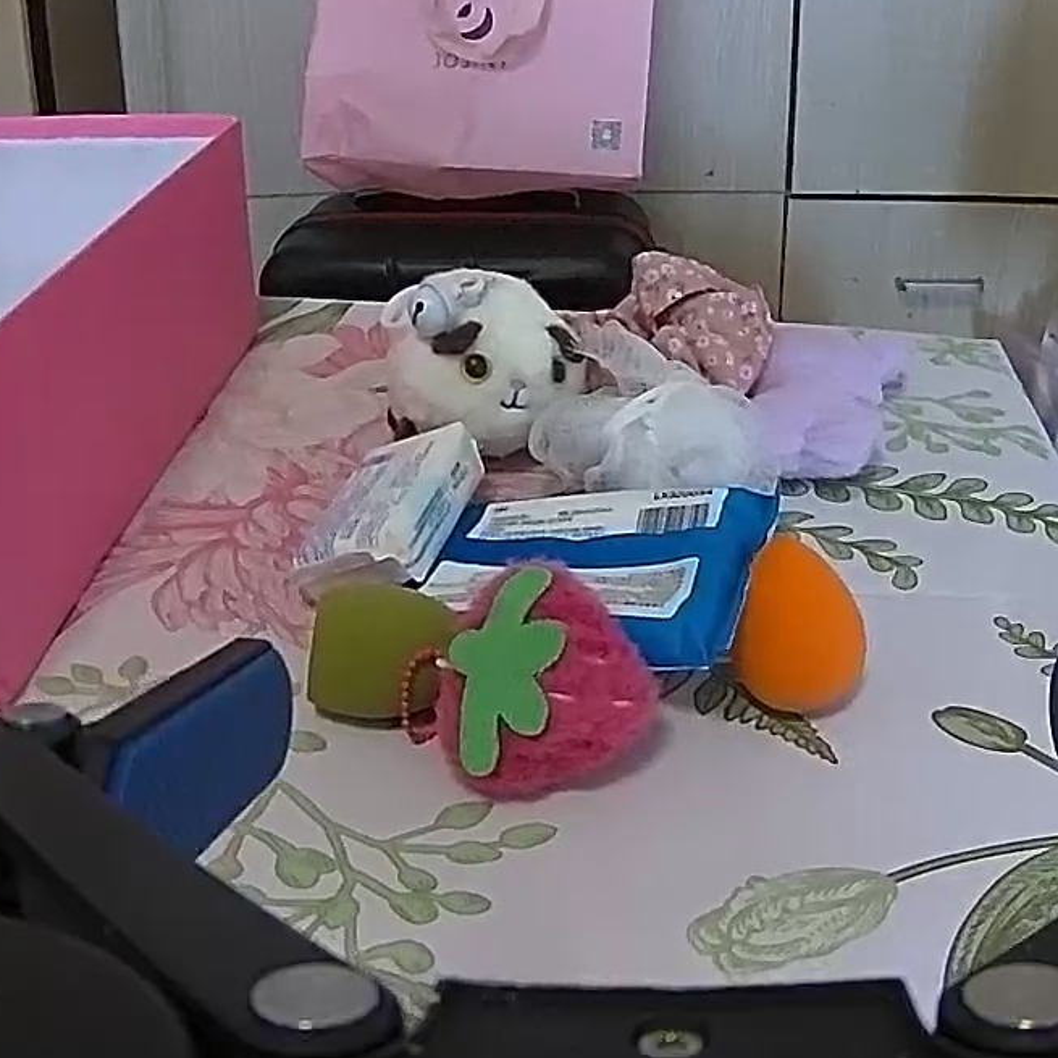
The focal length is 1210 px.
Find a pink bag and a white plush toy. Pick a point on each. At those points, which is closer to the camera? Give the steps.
Pink bag: pixel (482, 37), depth ≈ 105.0 cm
White plush toy: pixel (482, 351), depth ≈ 44.1 cm
Depths: 44.1 < 105.0
Closer: white plush toy
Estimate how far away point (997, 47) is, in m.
1.195
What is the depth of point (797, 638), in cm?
33.1
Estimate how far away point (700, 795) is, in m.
0.315
